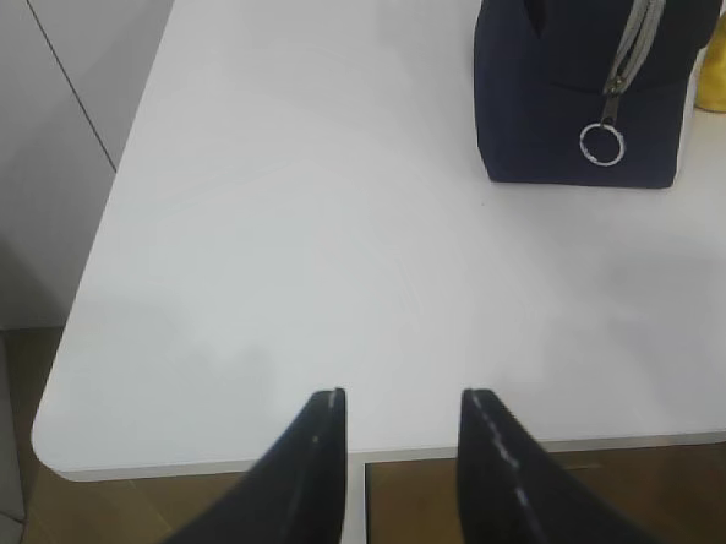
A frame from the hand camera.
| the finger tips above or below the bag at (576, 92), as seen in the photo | Below |
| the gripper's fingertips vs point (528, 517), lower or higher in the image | Higher |
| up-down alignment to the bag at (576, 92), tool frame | Up by 43 millimeters |
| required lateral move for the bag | Right |
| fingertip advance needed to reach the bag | 286 millimeters |
